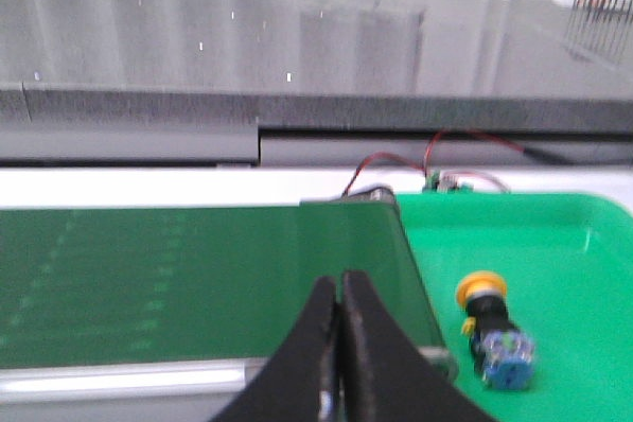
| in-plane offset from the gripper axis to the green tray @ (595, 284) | 211 millimetres right / 170 millimetres down |
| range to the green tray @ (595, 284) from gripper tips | 390 millimetres |
